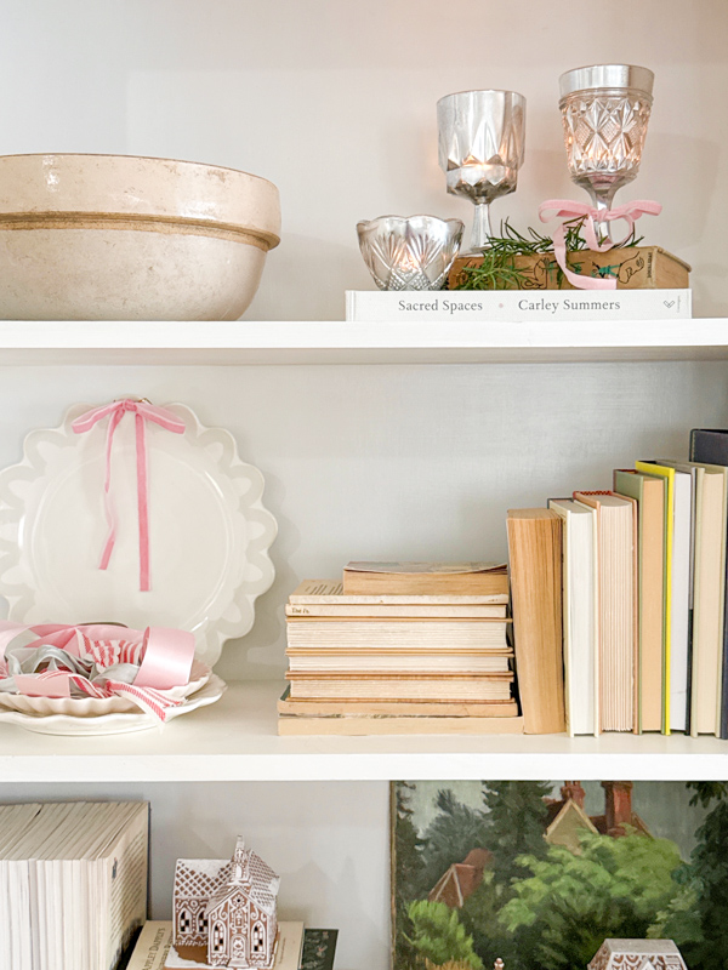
Please tell me the depth of the small mercury glass bowl at pixel (409, 250) as seen from the camera.
approximately 1.07 m
I'd like to know the distance between the white hardcover book at pixel (516, 304) and the green pine sprig at pixel (522, 246).
approximately 0.07 m
is the camera less than 0.51 m away from the pink satin ribbon bow at pixel (141, 457)
no
does the white hardcover book at pixel (516, 304) exceed 0.6 m in distance from the camera
yes
